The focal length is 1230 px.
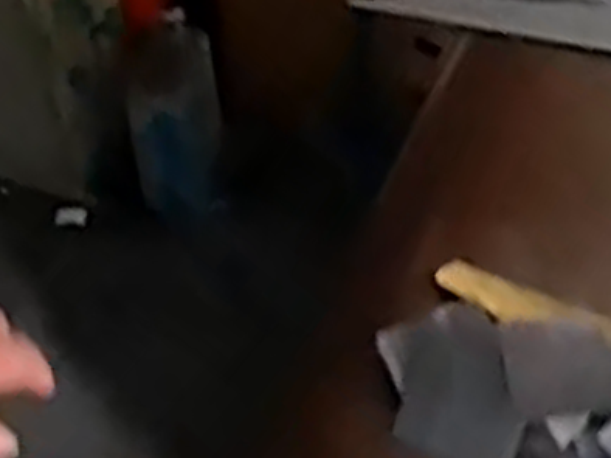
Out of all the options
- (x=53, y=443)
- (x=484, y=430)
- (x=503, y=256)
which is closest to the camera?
(x=484, y=430)

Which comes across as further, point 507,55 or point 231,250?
point 231,250

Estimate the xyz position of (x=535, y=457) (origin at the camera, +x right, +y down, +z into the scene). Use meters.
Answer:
(0.127, 0.126, 0.688)

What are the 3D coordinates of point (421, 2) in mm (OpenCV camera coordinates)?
(96, -188, 1017)

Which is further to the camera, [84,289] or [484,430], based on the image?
[84,289]

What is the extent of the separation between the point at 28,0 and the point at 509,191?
0.960 metres

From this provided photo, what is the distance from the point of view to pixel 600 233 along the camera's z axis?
0.854 m

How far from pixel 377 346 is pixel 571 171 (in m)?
0.223

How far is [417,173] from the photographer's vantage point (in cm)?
87.5

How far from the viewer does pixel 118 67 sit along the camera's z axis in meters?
1.844

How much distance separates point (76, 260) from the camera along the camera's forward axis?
1886 mm

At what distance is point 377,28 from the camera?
74.23 inches

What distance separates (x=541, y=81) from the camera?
0.891 meters

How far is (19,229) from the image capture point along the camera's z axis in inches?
76.03

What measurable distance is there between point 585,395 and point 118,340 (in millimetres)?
1219

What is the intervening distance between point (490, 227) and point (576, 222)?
58 millimetres

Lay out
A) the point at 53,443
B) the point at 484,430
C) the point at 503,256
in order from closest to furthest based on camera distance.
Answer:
the point at 484,430, the point at 503,256, the point at 53,443

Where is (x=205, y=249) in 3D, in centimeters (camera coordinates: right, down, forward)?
(-15.5, 3.1, 189.1)

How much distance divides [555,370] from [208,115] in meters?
1.218

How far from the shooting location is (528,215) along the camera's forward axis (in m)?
0.866

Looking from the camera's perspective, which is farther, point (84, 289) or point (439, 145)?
point (84, 289)

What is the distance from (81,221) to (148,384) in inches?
10.80

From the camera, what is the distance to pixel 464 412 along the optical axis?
0.701 m
